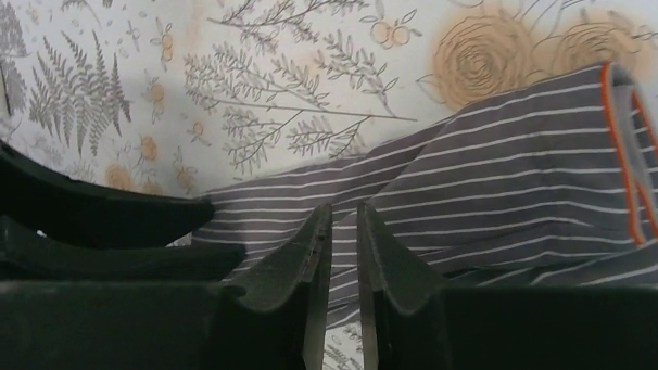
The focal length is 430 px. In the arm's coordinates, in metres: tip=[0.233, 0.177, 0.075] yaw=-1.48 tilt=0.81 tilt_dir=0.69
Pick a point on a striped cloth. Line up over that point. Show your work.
Striped cloth: pixel (541, 186)
Going straight down, the gripper lands at: (405, 177)
Offset right in the picture ≈ 0.057 m
Offset up in the picture ≈ 0.004 m
Picture right, in the arm's axes = (cos(yaw), sin(yaw)) = (cos(-1.48), sin(-1.48)) = (0.091, -0.996)
Picture up, in the arm's axes = (-sin(yaw), cos(yaw)) = (0.996, 0.091)
Move = offset right × picture right + offset up × picture up = 0.057 × (0.091, -0.996) + 0.004 × (0.996, 0.091) = (0.009, -0.056) m
Target = tip + move = (0.233, 0.177) + (0.009, -0.056) = (0.242, 0.121) m
Length of the move = √(0.009² + (-0.056)²) = 0.057 m
Lined up to begin with (within 0.02 m)? 0.057 ≥ 0.02, so no
